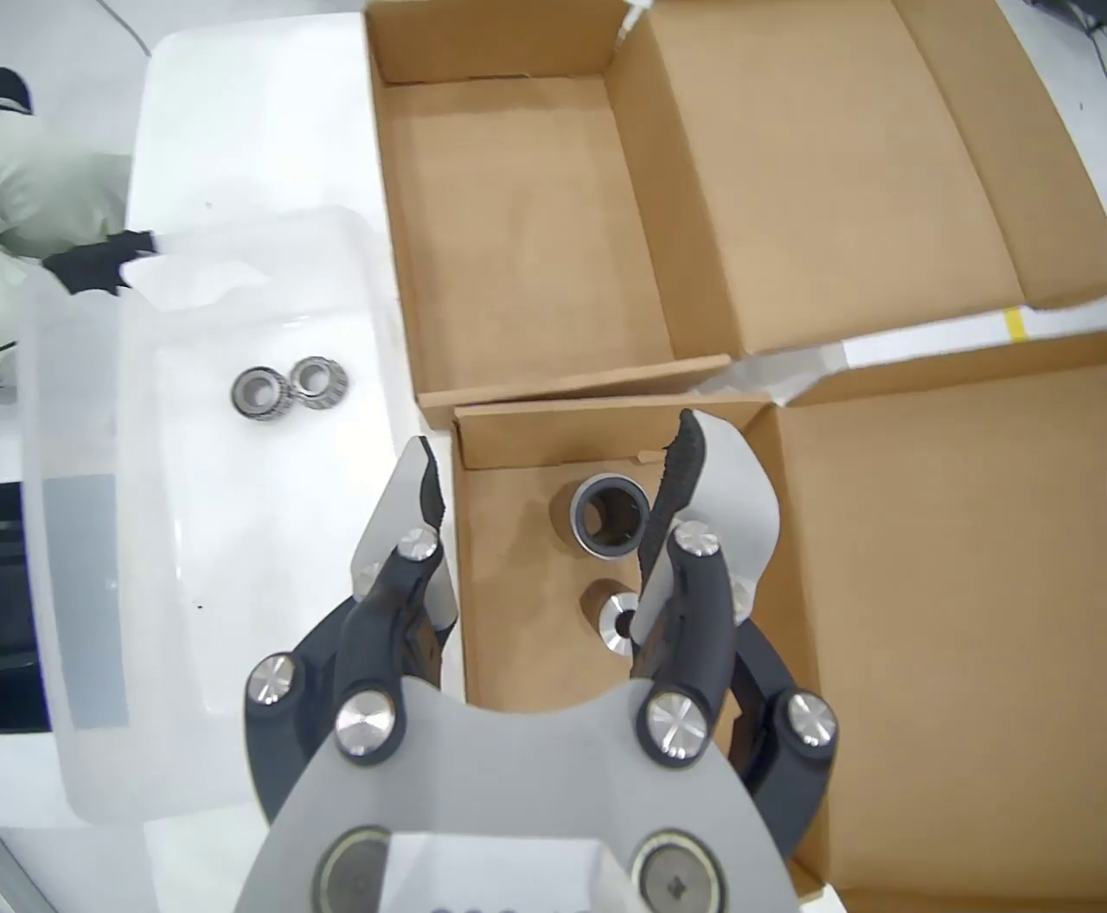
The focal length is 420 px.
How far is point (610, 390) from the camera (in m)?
0.263
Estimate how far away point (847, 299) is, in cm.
26.2
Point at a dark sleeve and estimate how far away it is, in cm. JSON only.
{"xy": [611, 518], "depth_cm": 27.6}
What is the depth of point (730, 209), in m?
0.278
